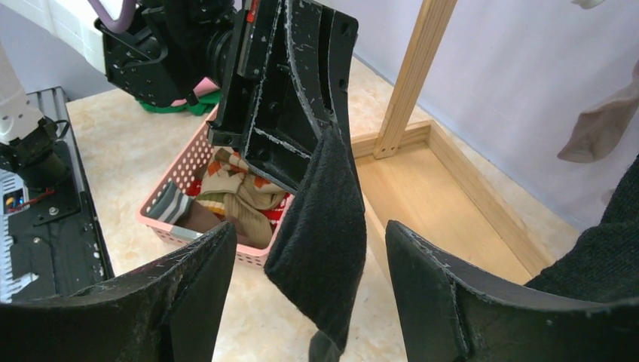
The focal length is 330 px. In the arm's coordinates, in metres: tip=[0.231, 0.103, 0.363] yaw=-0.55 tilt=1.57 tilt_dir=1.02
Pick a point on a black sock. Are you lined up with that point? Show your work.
Black sock: at (313, 268)
Going straight down, the gripper lands at: (311, 228)
Error right in the picture ~ 0.002 m
Error up in the picture ~ -0.015 m
Picture right, in the arm's axes = (cos(yaw), sin(yaw)) = (cos(-0.55), sin(-0.55)) = (0.853, -0.523)
Picture up, in the arm's axes = (-sin(yaw), cos(yaw)) = (0.523, 0.853)
Move = error right * picture right + error up * picture up = 0.002 * (0.853, -0.523) + (-0.015) * (0.523, 0.853) = (-0.006, -0.014) m
New position = tip + move = (0.231, 0.103) + (-0.006, -0.014) = (0.225, 0.089) m
Distance to move = sqrt((-0.006)**2 + (-0.014)**2) = 0.015 m
Lined up (within 0.02 m)? 0.015 < 0.02, so yes
